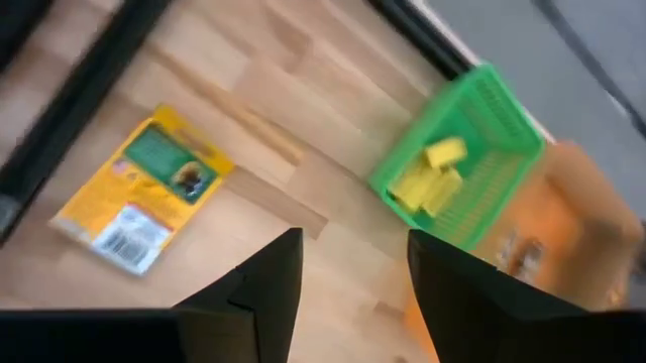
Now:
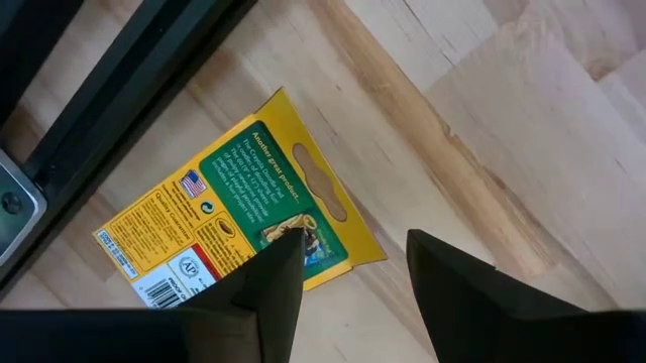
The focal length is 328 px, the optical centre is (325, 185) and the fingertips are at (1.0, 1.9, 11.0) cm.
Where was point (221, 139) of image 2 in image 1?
[131, 136]
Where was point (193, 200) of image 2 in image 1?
[122, 174]
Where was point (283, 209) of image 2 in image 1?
[178, 162]
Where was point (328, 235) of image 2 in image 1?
[206, 167]
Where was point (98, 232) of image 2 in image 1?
[53, 219]
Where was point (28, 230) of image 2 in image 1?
out of view
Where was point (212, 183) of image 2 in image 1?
[134, 160]
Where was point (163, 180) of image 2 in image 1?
[98, 170]
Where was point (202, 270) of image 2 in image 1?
[138, 215]
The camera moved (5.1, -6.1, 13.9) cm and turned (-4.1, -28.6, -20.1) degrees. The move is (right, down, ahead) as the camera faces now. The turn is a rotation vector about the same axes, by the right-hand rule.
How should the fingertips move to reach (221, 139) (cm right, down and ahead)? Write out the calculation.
Same point in image 1: (131, 136)
Lens distortion: small
With the camera's turn undone = (131, 136) rotated by (4.1, 28.6, 20.1) degrees = (337, 89)
Disparity in x = 337 - 221 = 116 px
Pixels from centre = 337 - 325 = 12 px
Depth = (focal length · move right - pixels from centre · move ahead) / disparity = (328 · 5.1 - 12 · 13.9) / 116 = (1672.8 - 166.8) / 116 = 1506 / 116 = 13.0 cm
Right of the camera = (x - centre x) · depth / focal length = (221 - 325) · 13.0 / 328 = -4.1 cm
Down from the camera = (y - centre y) · depth / focal length = (139 - 185) · 13.0 / 328 = -1.8 cm
Offset = (right, down, depth) - fingertips = (-4.1, -1.8, 13.0) - (1.0, 1.9, 11.0) = (-5.1, -3.7, 2.0) cm
Would the fingertips close on that exact spot? no
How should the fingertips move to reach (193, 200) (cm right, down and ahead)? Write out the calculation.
Same point in image 1: (122, 174)
Lens distortion: small
With the camera's turn undone = (122, 174) rotated by (4.1, 28.6, 20.1) degrees = (320, 120)
Disparity in x = 320 - 193 = 127 px
Pixels from centre = 320 - 325 = -5 px
Depth = (focal length · move right - pixels from centre · move ahead) / disparity = (328 · 5.1 - (-5) · 13.9) / 127 = (1672.8 - (-69.5)) / 127 = 1742.3 / 127 = 13.7 cm
Right of the camera = (x - centre x) · depth / focal length = (193 - 325) · 13.7 / 328 = -5.5 cm
Down from the camera = (y - centre y) · depth / focal length = (200 - 185) · 13.7 / 328 = 0.6 cm
Offset = (right, down, depth) - fingertips = (-5.5, 0.6, 13.7) - (1.0, 1.9, 11.0) = (-6.5, -1.3, 2.7) cm
Would the fingertips close on that exact spot? no
